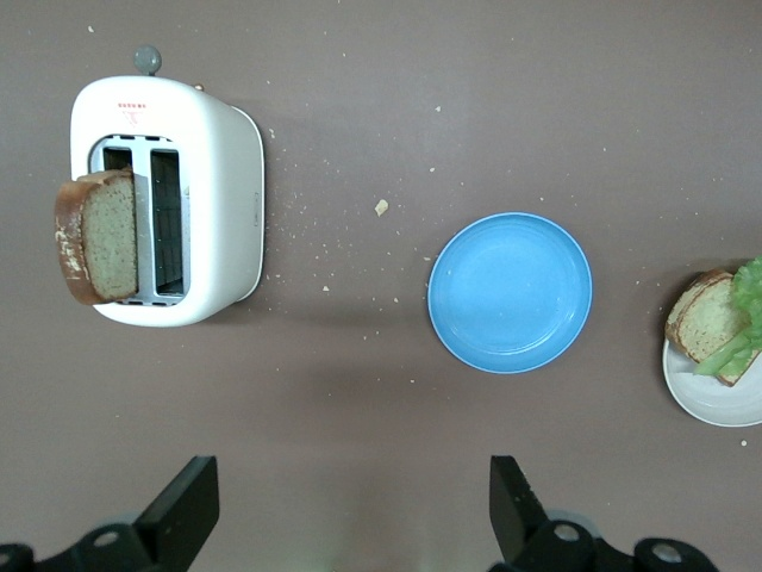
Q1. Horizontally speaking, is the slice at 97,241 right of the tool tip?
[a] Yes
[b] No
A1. b

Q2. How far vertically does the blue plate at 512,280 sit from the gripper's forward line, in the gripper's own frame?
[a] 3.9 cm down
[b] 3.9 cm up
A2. b

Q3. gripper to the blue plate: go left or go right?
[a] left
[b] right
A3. b

